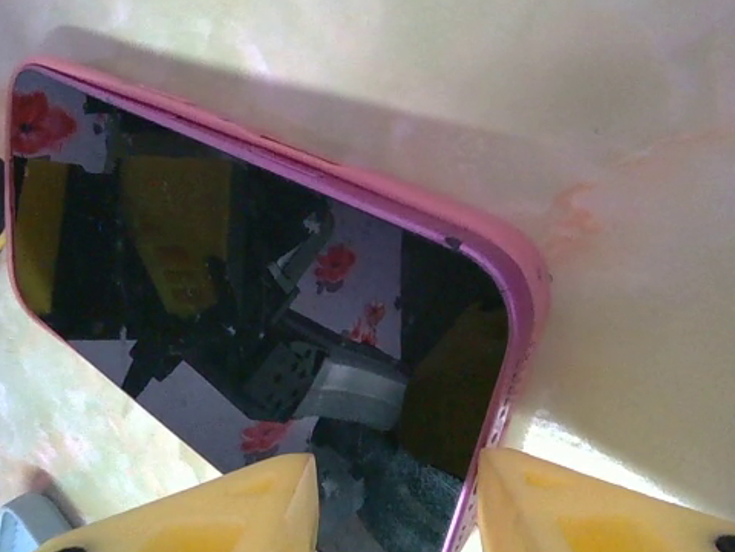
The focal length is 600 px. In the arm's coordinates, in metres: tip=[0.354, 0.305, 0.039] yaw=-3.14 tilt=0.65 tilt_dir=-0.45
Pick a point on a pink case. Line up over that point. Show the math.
Pink case: at (513, 278)
Where the gripper would land: (420, 460)
Offset right in the picture: about 0.014 m
Offset up in the picture: about 0.032 m
Picture right, in the arm's axes = (cos(yaw), sin(yaw)) = (cos(-3.14), sin(-3.14)) = (-1.000, -0.002)
Picture up, in the arm's axes = (-sin(yaw), cos(yaw)) = (0.002, -1.000)
Move = offset right * picture right + offset up * picture up = 0.014 * (-1.000, -0.002) + 0.032 * (0.002, -1.000) = (-0.014, -0.032) m
New position = tip + move = (0.354, 0.305) + (-0.014, -0.032) = (0.340, 0.273) m
Distance to move = sqrt((-0.014)^2 + (-0.032)^2) = 0.035 m
Lined up before moving (within 0.02 m)? 0.035 >= 0.02, so no
